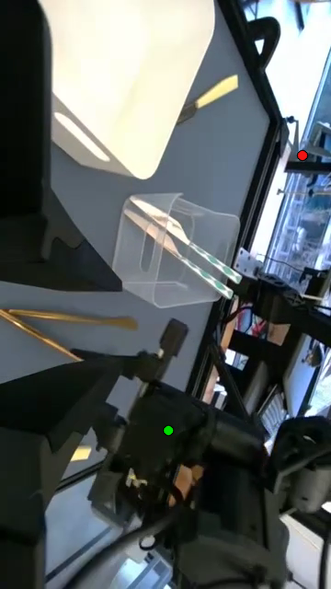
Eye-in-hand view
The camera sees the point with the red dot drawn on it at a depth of 241.6 cm.
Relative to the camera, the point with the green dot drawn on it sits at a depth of 23.9 cm.
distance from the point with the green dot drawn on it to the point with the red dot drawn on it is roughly 276.5 cm
